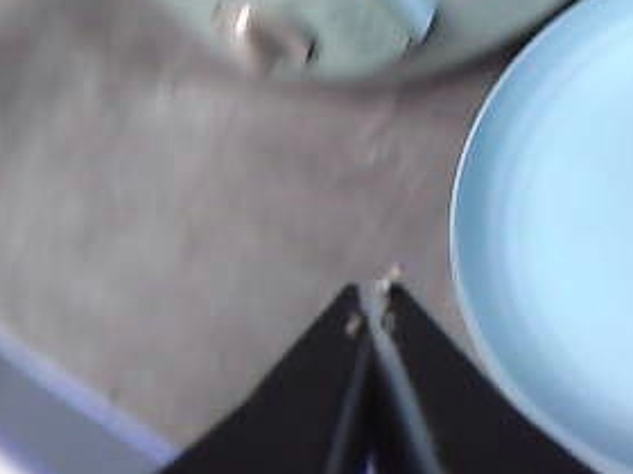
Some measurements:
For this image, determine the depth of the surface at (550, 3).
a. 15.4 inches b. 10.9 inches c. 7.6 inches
a.
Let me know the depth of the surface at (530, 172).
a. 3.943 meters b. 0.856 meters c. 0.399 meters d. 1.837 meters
c.
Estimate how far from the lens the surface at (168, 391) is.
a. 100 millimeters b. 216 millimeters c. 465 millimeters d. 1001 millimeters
c.
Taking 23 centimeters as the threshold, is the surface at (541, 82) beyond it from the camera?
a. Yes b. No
a.
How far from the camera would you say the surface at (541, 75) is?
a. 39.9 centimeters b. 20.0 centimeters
a.
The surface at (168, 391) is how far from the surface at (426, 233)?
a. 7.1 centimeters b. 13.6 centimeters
b.
